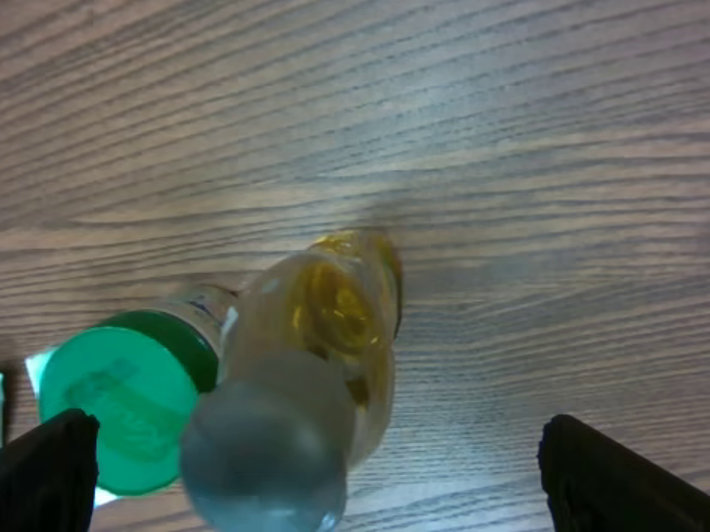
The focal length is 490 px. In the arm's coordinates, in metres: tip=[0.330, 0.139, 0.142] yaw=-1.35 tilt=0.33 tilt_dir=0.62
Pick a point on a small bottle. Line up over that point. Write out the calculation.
Small bottle: pixel (290, 424)
Spot straight below the gripper: (329, 437)
Offset right in the picture ≈ -0.004 m
Offset up in the picture ≈ 0.008 m
Picture right, in the arm's axes = (cos(yaw), sin(yaw)) = (cos(-1.35), sin(-1.35)) = (0.219, -0.976)
Picture up, in the arm's axes = (-sin(yaw), cos(yaw)) = (0.976, 0.219)
Move = offset right × picture right + offset up × picture up = -0.004 × (0.219, -0.976) + 0.008 × (0.976, 0.219) = (0.007, 0.006) m
Target = tip + move = (0.330, 0.139) + (0.007, 0.006) = (0.337, 0.145) m
Length of the move = √(0.007² + 0.006²) = 0.009 m
Lined up already (within 0.02 m)? 0.009 < 0.02, so yes
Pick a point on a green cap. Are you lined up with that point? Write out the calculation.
Green cap: pixel (118, 374)
Spot straight below the gripper: (329, 437)
Offset right in the picture ≈ -0.087 m
Offset up in the picture ≈ -0.018 m (measured in the arm's xy plane; from this camera angle, the point appears above the landing spot)
Picture right, in the arm's axes = (cos(yaw), sin(yaw)) = (cos(-1.35), sin(-1.35)) = (0.219, -0.976)
Picture up, in the arm's axes = (-sin(yaw), cos(yaw)) = (0.976, 0.219)
Move = offset right × picture right + offset up × picture up = -0.087 × (0.219, -0.976) + (-0.018) × (0.976, 0.219) = (-0.037, 0.081) m
Target = tip + move = (0.330, 0.139) + (-0.037, 0.081) = (0.293, 0.220) m
Length of the move = √((-0.037)² + 0.081²) = 0.089 m
Lined up (within 0.02 m)? 0.089 ≥ 0.02, so no
